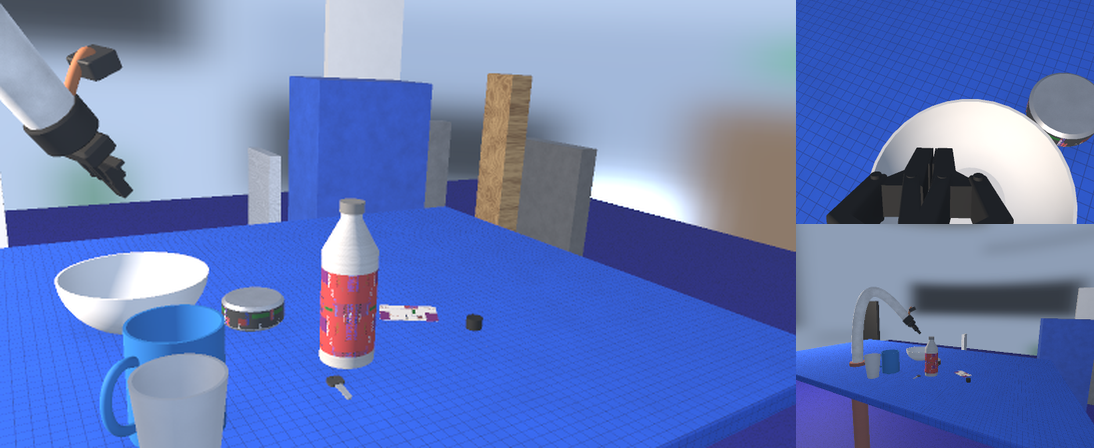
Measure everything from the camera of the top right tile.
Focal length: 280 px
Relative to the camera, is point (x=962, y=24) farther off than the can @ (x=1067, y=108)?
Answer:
Yes
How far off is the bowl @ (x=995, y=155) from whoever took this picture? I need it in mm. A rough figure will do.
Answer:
Around 321 mm
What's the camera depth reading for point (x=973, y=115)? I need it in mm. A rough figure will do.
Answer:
Around 306 mm
